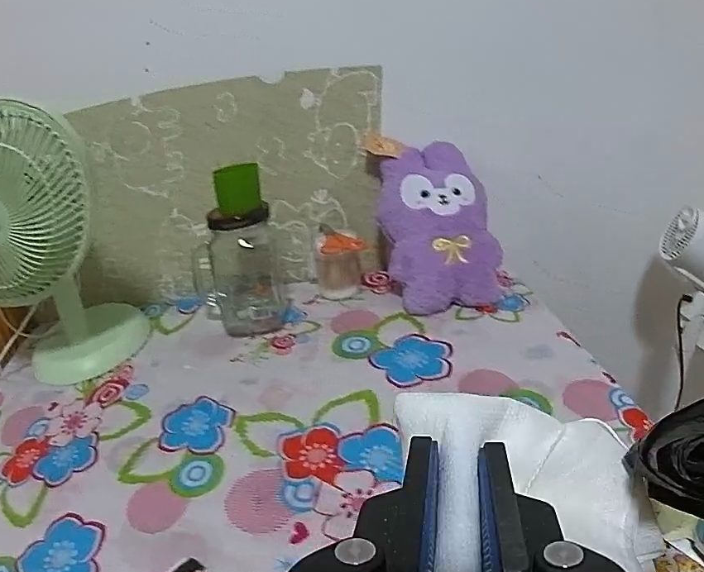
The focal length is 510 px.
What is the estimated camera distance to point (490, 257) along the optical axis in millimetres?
589

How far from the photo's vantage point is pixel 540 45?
0.617 metres

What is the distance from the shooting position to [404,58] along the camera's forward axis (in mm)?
613

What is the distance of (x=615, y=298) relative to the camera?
0.793 metres

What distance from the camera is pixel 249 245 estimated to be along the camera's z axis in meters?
0.543

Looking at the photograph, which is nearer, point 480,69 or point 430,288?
point 430,288

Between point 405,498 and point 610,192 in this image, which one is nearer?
point 405,498

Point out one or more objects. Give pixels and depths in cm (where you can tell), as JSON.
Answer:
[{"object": "flower-print table", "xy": [156, 473], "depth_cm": 38.5}, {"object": "purple plush bunny", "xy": [441, 233], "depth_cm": 57.7}, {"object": "green lid", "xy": [237, 190], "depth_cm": 52.8}, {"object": "small orange-capped jar", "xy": [338, 264], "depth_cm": 62.3}, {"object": "green desk fan", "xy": [7, 224]}, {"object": "white folded cloth", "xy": [529, 473], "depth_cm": 12.3}]

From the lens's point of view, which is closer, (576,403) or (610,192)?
(576,403)

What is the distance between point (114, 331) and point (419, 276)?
1.241 feet

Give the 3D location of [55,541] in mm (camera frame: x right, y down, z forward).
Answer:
(-246, 189, 316)

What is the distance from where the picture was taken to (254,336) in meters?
0.578

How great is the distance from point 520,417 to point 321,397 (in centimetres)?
34.3

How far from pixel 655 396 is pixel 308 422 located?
2.696ft

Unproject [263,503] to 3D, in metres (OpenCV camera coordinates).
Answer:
(-0.070, 0.157, 0.348)

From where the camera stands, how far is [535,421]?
0.435 ft

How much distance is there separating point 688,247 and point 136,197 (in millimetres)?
756

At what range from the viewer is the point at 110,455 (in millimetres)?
410
